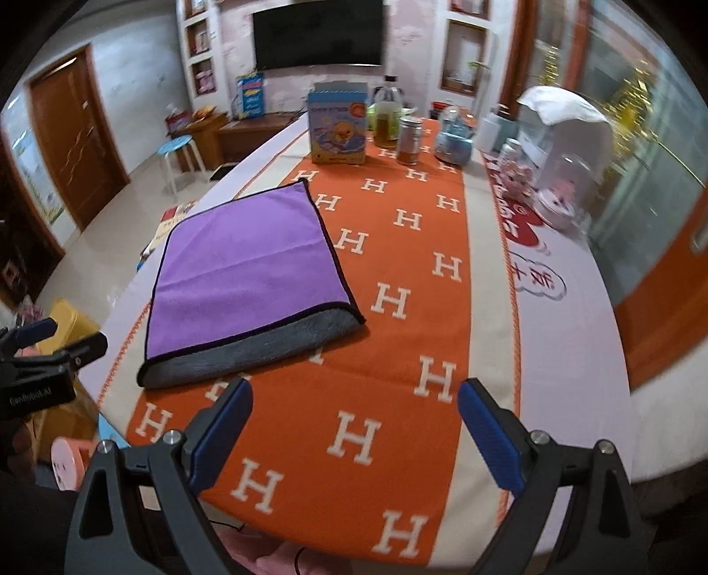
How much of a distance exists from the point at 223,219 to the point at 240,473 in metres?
0.414

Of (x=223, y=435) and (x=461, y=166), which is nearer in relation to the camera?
(x=223, y=435)

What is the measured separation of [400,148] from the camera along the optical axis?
0.541 metres

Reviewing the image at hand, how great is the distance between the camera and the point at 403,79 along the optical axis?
1.560 meters

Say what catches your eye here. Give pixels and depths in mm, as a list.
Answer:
- orange runner (398, 336): 317 mm
- blue carton (339, 128): 487 mm
- blue pot (454, 135): 533 mm
- small metal-capped jar (409, 142): 518 mm

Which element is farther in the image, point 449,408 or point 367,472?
point 449,408

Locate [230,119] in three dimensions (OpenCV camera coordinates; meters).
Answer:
(-1.216, -1.806, 1.982)

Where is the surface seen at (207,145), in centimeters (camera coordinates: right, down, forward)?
(-132.8, -143.0, 185.5)

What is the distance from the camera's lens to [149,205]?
1.827 m

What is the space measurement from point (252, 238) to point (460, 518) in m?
0.472

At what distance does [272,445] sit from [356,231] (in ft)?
1.079

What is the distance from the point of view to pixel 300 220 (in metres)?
0.430

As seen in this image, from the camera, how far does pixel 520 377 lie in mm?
285

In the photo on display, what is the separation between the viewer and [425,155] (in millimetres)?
608

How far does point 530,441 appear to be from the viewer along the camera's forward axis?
2.69 inches

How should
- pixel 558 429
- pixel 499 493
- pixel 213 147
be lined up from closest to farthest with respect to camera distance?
pixel 499 493
pixel 558 429
pixel 213 147

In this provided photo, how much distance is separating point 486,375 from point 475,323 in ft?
0.238

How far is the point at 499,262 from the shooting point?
0.395 m
